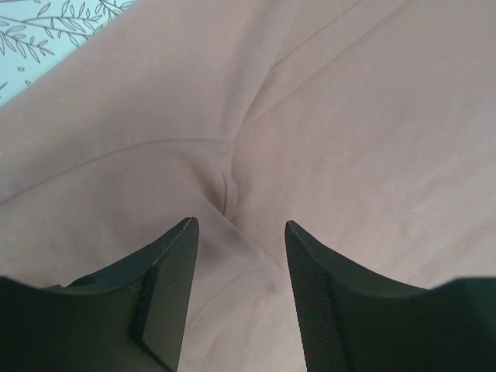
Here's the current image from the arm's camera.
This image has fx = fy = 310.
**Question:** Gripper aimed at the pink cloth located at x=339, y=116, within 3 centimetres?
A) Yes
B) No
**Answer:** B

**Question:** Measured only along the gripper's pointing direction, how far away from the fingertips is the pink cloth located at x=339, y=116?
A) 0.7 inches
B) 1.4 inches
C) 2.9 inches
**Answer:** C

